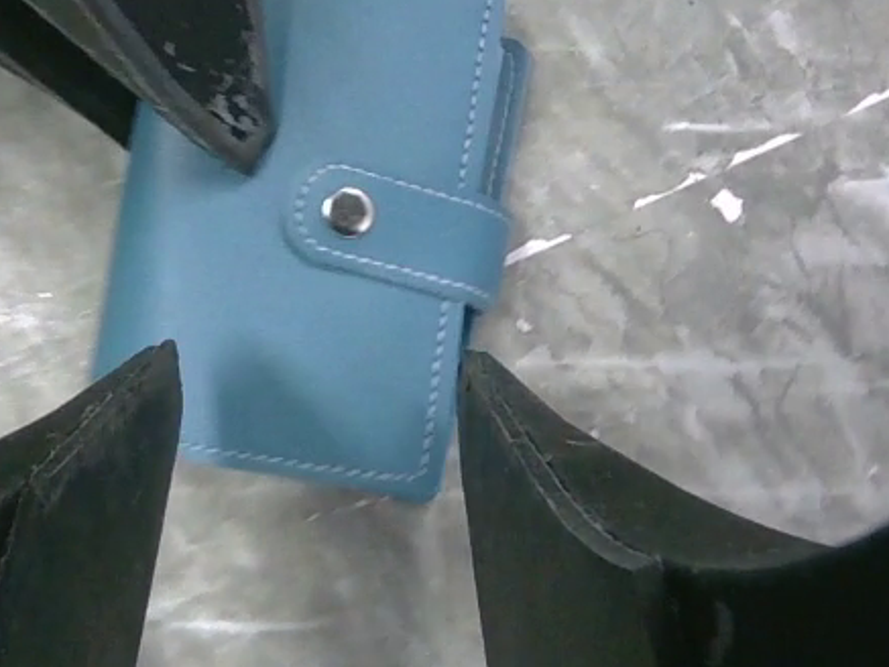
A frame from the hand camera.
<question>Tell me the distance between the camera and the shiny metal snap stud at (x=346, y=208). [cm] Tell me briefly.</question>
<answer>Close to 17.3 cm.</answer>
<question>The card holder at (x=310, y=269) within 6 cm of the fingers' ends?</question>
<answer>yes</answer>
<question>Could you tell me how far to the left or right the shiny metal snap stud at (x=346, y=208) is from the fingers? [cm] Reply in plain English.</question>
<answer>Roughly 0.5 cm to the right for the shiny metal snap stud at (x=346, y=208).</answer>
